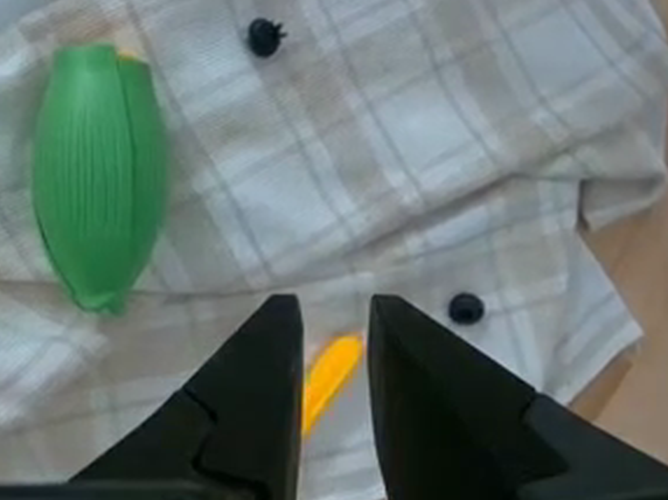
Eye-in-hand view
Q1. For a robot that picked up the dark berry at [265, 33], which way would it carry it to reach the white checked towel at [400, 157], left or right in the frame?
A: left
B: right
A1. B

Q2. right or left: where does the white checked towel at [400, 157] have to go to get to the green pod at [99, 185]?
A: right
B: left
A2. B

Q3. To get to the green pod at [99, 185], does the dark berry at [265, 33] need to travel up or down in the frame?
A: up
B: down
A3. B

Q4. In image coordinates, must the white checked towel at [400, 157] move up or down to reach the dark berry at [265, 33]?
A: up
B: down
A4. A

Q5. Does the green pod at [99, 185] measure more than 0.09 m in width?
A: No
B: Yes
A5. A

